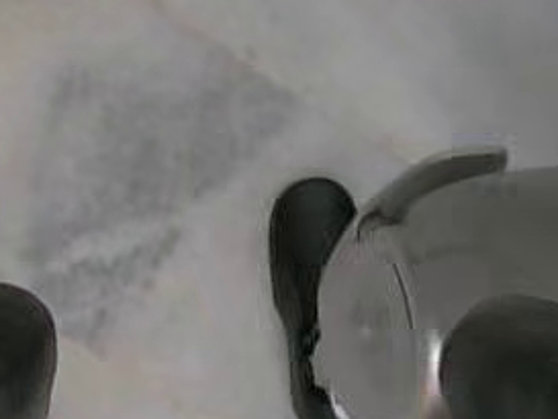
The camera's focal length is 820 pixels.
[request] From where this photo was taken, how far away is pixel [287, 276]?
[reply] 58.7 centimetres
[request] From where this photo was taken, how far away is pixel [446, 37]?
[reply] 62.3 centimetres
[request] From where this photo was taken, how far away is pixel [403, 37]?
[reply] 62.0 centimetres
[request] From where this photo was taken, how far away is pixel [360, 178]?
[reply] 61.6 centimetres
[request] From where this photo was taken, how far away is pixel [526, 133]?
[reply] 62.8 centimetres
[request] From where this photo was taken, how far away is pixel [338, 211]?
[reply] 59.6 centimetres
